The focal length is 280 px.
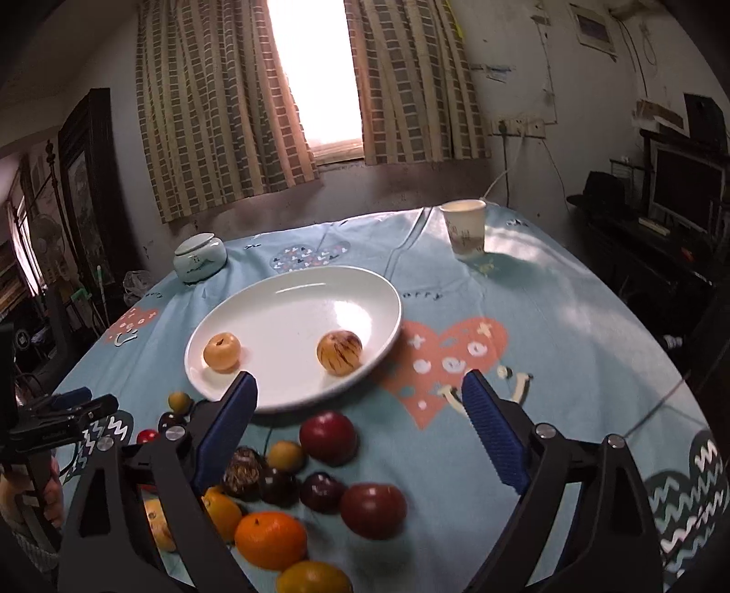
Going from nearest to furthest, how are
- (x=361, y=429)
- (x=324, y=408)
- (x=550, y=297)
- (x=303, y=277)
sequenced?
1. (x=361, y=429)
2. (x=324, y=408)
3. (x=550, y=297)
4. (x=303, y=277)

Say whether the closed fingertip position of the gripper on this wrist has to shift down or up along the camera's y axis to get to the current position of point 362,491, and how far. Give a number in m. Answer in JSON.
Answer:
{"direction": "down", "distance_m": 0.073}

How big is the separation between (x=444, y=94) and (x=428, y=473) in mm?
1035

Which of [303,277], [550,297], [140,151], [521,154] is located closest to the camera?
[550,297]

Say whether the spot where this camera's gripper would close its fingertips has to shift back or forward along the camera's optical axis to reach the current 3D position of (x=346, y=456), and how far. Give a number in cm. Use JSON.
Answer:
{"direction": "forward", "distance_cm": 4.5}

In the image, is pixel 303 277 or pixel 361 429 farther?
pixel 303 277

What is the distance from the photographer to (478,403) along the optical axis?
3.77 inches

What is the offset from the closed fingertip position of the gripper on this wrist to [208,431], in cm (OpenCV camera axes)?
(-4.7, 0.4, -6.0)

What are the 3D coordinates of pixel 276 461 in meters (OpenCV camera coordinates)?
(-0.061, 0.118, 0.171)

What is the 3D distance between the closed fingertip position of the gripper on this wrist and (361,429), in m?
0.103

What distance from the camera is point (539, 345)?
0.228 metres

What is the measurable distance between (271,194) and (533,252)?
109.4 centimetres

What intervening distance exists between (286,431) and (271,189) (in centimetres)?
103.8

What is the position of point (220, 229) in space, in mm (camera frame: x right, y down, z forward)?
(-699, -343, 1242)

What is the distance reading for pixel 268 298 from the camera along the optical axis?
395 millimetres

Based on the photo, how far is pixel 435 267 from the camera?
40.9cm

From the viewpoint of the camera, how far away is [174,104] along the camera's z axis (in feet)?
2.806

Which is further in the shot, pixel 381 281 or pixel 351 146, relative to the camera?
pixel 351 146

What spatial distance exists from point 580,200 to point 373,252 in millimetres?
982

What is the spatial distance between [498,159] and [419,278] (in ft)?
2.978

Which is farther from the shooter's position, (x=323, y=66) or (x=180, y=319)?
(x=323, y=66)

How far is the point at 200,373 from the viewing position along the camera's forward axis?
0.855 feet

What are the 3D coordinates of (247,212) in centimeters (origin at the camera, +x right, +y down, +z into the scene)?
(-53.0, -40.1, 119.4)

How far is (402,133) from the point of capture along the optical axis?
2.783 feet

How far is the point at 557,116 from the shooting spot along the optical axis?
791 mm

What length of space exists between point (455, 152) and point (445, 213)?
2.100ft

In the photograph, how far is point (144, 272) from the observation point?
3.440ft
